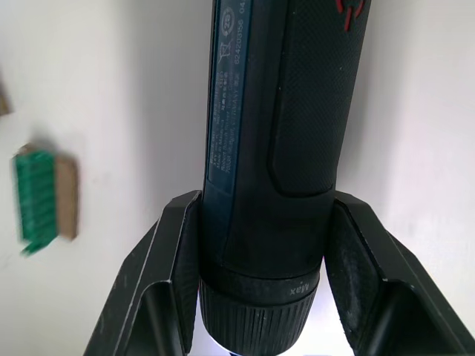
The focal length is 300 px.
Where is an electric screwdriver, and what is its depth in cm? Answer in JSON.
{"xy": [284, 61], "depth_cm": 6.1}
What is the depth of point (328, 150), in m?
0.07
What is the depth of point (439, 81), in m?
0.09
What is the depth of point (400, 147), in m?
0.10
